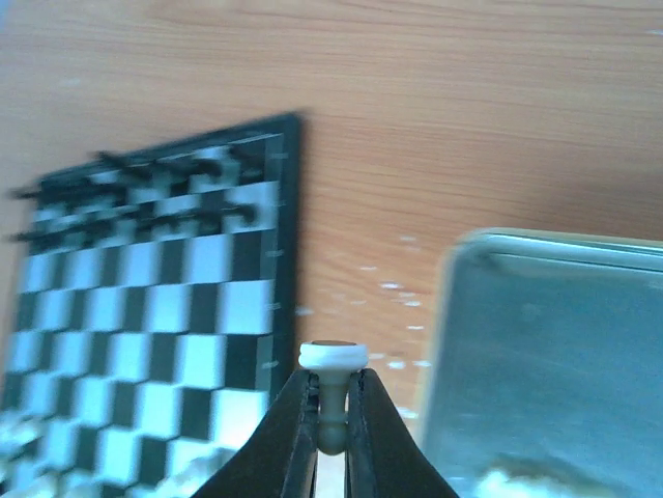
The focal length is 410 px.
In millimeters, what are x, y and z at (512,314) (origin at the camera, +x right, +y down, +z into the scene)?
(87, 33, 194)

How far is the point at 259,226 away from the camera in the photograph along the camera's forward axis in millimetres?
253

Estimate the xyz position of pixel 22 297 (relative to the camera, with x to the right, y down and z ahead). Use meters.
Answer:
(-0.267, 0.043, 0.347)

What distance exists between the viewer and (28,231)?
14.03 inches

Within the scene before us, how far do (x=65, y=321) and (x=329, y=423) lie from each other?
0.311m

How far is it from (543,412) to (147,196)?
11.23 inches

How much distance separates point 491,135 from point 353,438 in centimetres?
19.5

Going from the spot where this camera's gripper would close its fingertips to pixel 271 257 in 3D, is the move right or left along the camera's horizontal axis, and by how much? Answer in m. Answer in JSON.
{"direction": "left", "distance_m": 0.037}

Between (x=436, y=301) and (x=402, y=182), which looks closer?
(x=436, y=301)

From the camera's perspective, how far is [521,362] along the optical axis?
0.189 metres

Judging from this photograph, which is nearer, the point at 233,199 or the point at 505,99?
the point at 505,99

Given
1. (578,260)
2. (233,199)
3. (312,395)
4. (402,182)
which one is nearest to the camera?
(312,395)

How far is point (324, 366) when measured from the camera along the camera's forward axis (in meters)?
0.086

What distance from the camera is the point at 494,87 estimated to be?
0.223 meters

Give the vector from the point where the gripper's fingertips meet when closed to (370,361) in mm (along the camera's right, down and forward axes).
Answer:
(21, 31, 132)

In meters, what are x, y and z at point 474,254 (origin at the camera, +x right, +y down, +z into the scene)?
(0.073, 0.004, 0.206)

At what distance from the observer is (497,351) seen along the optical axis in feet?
0.637

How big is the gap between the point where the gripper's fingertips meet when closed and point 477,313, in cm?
12.7

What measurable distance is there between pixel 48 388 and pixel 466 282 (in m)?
0.317

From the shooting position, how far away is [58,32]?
17.53 inches

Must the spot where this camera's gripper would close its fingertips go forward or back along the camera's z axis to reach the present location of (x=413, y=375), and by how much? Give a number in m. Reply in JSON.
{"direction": "forward", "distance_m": 0.116}

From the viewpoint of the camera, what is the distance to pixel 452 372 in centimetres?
20.1

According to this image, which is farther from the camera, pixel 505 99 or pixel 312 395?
pixel 505 99

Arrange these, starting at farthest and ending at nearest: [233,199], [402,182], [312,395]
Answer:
[233,199] > [402,182] > [312,395]

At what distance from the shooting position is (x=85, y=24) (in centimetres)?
42.4

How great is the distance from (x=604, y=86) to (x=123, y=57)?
1.286 feet

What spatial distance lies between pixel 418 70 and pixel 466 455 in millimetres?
214
